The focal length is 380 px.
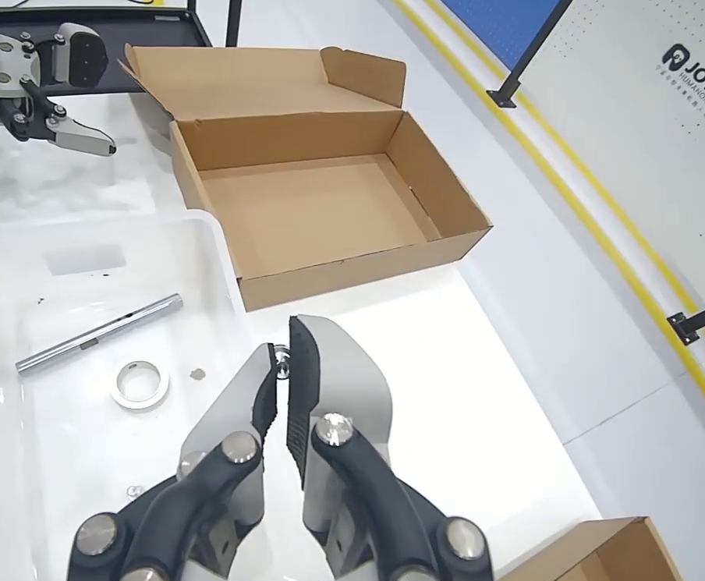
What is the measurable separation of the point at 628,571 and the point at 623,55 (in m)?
1.632

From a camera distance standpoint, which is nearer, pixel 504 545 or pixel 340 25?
pixel 504 545

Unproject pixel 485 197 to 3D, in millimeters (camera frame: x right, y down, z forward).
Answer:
(476, -332, 1479)

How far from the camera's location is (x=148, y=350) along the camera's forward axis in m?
0.315

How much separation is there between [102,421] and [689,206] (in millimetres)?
1749

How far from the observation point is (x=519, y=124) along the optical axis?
169.7cm

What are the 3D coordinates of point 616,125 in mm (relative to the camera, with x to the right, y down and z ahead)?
(933, -584, 1469)

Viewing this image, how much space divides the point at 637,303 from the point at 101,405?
5.599 ft

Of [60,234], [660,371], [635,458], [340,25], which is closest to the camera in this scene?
[60,234]

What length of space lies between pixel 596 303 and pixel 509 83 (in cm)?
97.2

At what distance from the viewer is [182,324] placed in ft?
1.107

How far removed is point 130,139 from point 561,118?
5.425 feet

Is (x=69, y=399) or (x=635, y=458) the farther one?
(x=635, y=458)

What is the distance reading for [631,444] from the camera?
45.54 inches

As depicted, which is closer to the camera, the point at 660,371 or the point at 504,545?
the point at 504,545

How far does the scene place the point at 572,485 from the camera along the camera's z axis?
39.5 cm

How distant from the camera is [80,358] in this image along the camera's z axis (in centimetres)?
29.0

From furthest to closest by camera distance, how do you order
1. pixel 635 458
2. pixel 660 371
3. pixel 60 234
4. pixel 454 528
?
pixel 660 371, pixel 635 458, pixel 60 234, pixel 454 528

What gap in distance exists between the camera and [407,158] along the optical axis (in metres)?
0.540

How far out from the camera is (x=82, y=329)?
0.302 meters

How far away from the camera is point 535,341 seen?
1.228 m

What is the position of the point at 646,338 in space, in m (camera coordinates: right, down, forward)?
(0.996, 0.169, 1.389)

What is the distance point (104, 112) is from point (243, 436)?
544mm
